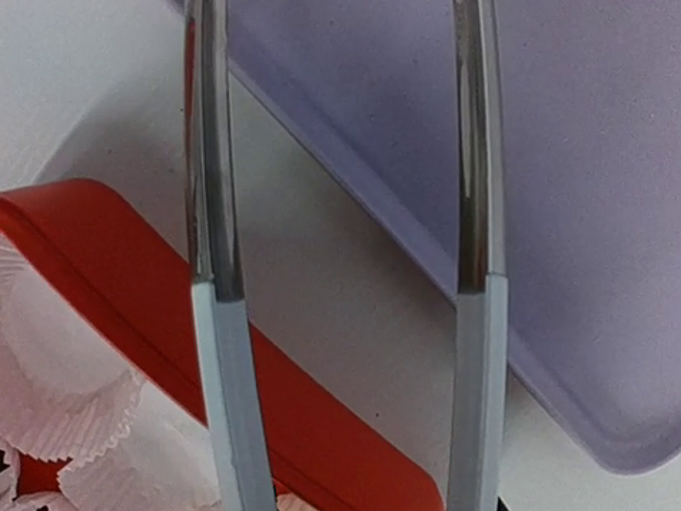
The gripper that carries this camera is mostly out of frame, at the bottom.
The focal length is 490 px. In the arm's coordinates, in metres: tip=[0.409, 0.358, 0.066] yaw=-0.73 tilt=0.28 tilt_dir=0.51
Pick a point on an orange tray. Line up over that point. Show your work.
Orange tray: at (119, 275)
Going straight down, the gripper lands at: (345, 378)
Error right in the image ≈ -0.055 m
Error up in the image ≈ 0.046 m
Image right, in the arm's axes = (cos(yaw), sin(yaw)) = (cos(-0.73), sin(-0.73)) = (0.745, -0.667)
Image up, in the arm's axes = (-sin(yaw), cos(yaw)) = (0.667, 0.745)
Move = error right × image right + error up × image up = -0.055 × (0.745, -0.667) + 0.046 × (0.667, 0.745) = (-0.010, 0.071) m
New position = tip + move = (0.409, 0.358) + (-0.010, 0.071) = (0.399, 0.429) m
Distance to move = √((-0.010)² + 0.071²) = 0.072 m
Lined up before moving (within 0.02 m)? 0.072 ≥ 0.02, so no
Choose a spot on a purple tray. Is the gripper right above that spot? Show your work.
Purple tray: at (670, 39)
Going straight down, the gripper lands at: (345, 378)
Error right in the image ≈ 0.116 m
Error up in the image ≈ 0.117 m
Image right, in the arm's axes = (cos(yaw), sin(yaw)) = (cos(-0.73), sin(-0.73)) = (0.745, -0.667)
Image up, in the arm's axes = (-sin(yaw), cos(yaw)) = (0.667, 0.745)
Move = error right × image right + error up × image up = 0.116 × (0.745, -0.667) + 0.117 × (0.667, 0.745) = (0.164, 0.010) m
New position = tip + move = (0.409, 0.358) + (0.164, 0.010) = (0.573, 0.368) m
Distance to move = √(0.164² + 0.010²) = 0.164 m
Lined up (within 0.02 m)? 0.164 ≥ 0.02, so no
